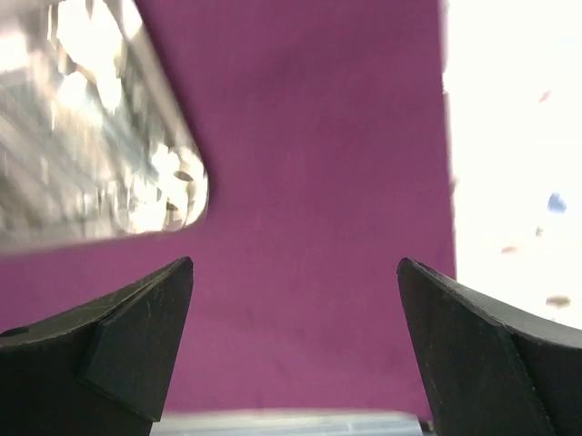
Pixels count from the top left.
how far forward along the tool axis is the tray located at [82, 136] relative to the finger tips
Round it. 0.11 m
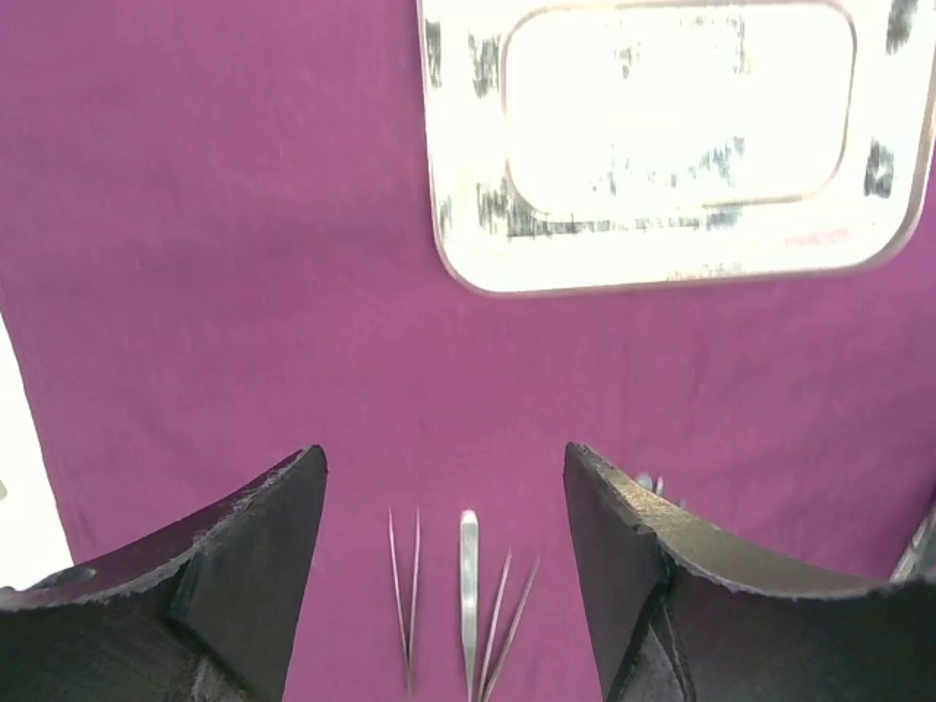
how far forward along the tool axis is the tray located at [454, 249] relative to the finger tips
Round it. 0.15 m
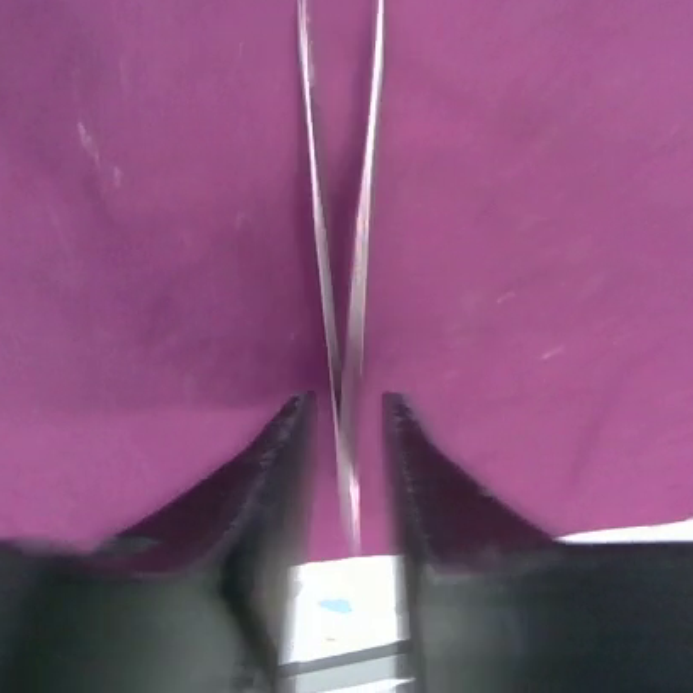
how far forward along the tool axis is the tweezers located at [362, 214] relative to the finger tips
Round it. 0.03 m
